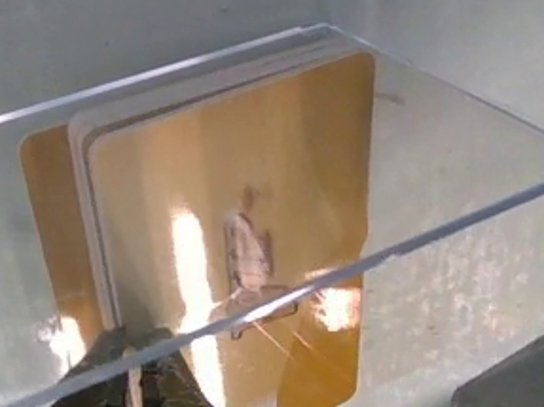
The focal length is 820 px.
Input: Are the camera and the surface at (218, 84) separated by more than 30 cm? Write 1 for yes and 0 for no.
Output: 0
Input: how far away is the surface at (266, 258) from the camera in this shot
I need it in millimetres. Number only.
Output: 154
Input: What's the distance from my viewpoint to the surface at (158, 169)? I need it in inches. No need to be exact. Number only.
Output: 6
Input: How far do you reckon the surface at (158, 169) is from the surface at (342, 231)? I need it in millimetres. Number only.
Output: 42
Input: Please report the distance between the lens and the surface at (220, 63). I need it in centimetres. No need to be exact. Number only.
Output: 15
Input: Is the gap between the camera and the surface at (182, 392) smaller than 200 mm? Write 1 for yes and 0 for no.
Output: 1
